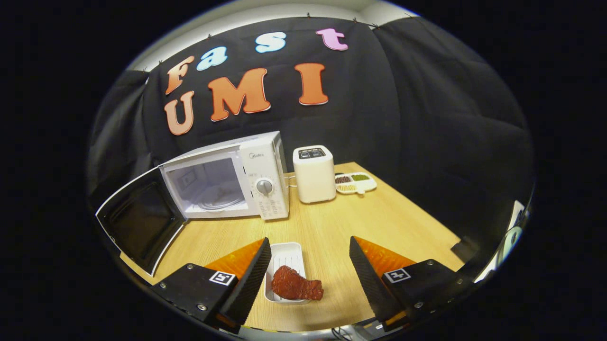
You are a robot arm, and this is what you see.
Could you figure out which of the point at (388,190) and the point at (341,133) is farther away? Tell me briefly.
That would be the point at (341,133).

Is the point at (253,249) more than 20 cm from where the picture was taken?
no

Distance of the point at (319,186) from the lens? Tell me briefly.
Roughly 45.5 cm from the viewpoint.

Can you tell how far the point at (257,214) is from the camera? Tell me briefly.
Estimated at 42.0 cm.

